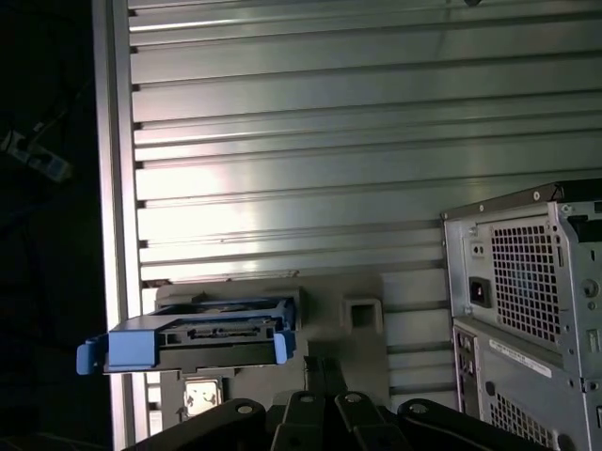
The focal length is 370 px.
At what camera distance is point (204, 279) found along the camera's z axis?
0.367 m

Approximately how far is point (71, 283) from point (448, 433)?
135.3cm

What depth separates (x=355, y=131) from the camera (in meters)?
0.371

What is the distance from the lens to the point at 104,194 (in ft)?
1.211

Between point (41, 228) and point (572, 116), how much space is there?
1393 mm

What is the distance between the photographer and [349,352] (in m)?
0.355

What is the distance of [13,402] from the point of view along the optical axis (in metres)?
1.181

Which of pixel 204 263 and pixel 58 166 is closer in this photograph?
pixel 204 263

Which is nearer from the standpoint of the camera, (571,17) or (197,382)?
(197,382)

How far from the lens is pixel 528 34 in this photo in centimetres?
37.2

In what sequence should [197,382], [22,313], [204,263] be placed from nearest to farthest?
[197,382] → [204,263] → [22,313]

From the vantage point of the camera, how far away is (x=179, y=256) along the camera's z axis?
36.8cm

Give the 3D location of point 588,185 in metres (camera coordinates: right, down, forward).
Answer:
(0.152, -0.024, 0.194)

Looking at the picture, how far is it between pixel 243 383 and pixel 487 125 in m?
0.349

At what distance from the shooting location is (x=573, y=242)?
19.1 centimetres

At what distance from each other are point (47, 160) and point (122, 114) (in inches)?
41.85

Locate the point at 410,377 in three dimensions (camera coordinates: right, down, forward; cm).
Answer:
(10.6, 14.3, 35.9)
